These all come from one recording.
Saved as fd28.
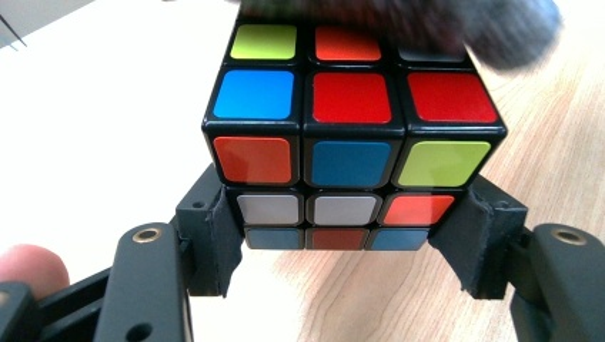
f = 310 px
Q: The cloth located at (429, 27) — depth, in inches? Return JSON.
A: {"answer_in": 2.8}
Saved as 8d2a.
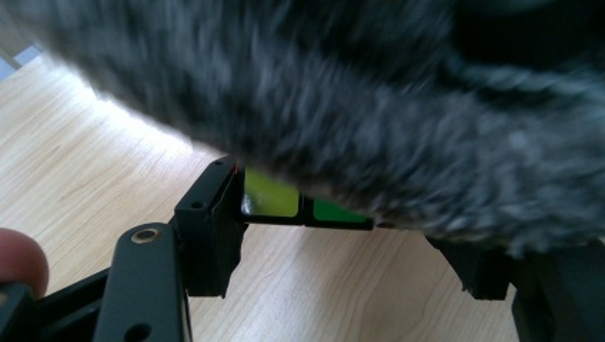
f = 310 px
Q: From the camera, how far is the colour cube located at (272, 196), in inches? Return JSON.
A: {"answer_in": 3.5}
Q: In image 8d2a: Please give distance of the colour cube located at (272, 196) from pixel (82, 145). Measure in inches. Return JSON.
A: {"answer_in": 9.4}
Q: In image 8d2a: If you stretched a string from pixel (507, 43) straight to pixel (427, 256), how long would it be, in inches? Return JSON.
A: {"answer_in": 4.6}
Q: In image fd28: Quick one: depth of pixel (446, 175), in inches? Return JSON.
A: {"answer_in": 2.9}
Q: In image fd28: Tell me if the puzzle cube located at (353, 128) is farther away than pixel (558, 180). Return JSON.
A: {"answer": false}
